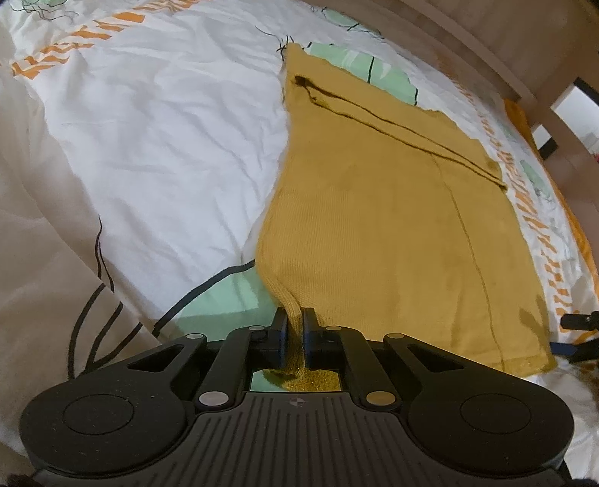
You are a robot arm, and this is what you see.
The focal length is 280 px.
| estimated depth of pixel (154, 313) | 117 mm |
| nearest to cam (pixel (320, 159)|pixel (204, 47)) | Pixel (320, 159) |
| farther from viewpoint pixel (283, 159) vs pixel (418, 348) | Pixel (283, 159) |
| camera range to pixel (471, 322) | 183 mm |
| measured depth of pixel (264, 91) | 252 mm |
| 3D dist pixel (204, 47) to pixel (471, 322) | 389 mm |
